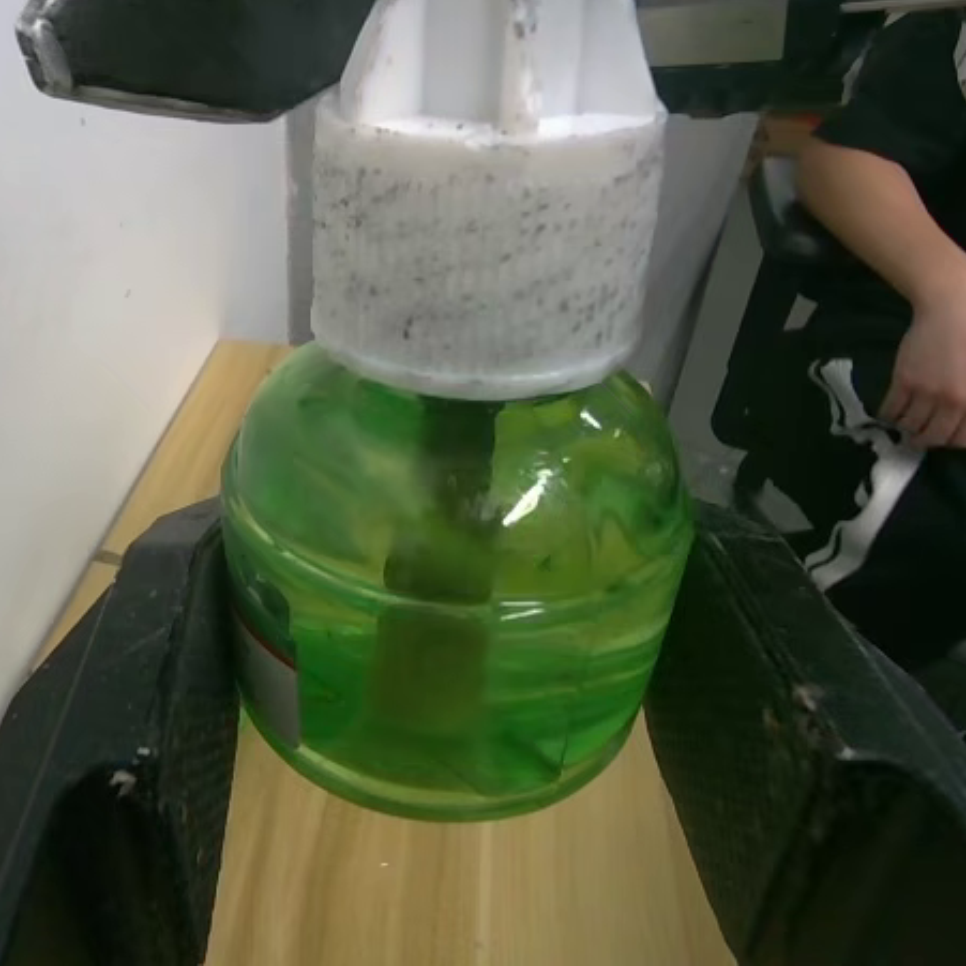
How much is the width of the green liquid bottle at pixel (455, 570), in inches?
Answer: Something like 1.5 in.
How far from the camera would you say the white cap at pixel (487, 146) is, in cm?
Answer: Around 5.5 cm.
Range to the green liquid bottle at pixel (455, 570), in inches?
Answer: 2.5 in.
